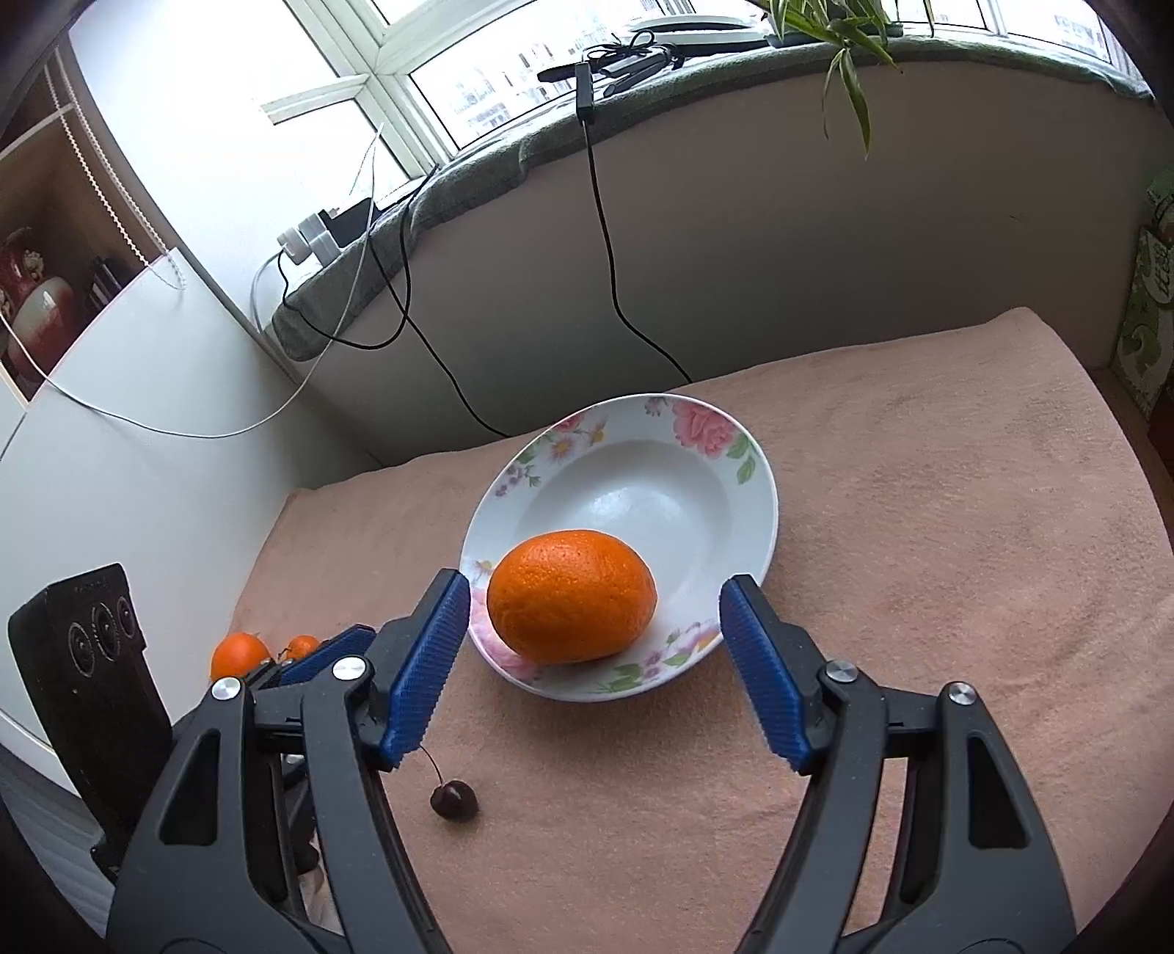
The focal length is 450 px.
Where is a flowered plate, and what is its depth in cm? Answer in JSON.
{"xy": [658, 472], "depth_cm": 26.3}
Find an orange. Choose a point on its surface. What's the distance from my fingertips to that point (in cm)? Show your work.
Where the fingertips would meet: at (595, 587), depth ≈ 12.9 cm
Orange: at (569, 594), depth ≈ 16.4 cm
Forward = object depth - fingertip depth = 16.4 - 12.9 = 3.5 cm
Right of the fingertips ≈ -1.0 cm
Down from the fingertips ≈ 1.3 cm
Straight-line distance = sqrt(forward^2 + right^2 + down^2) = sqrt(3.5^2 + (-1.0)^2 + 1.3^2) = 3.9 cm
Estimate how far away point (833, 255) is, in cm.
34.0
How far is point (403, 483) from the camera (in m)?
0.402
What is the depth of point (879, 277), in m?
0.343
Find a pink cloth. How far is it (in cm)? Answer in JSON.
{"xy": [972, 525], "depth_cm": 15.9}
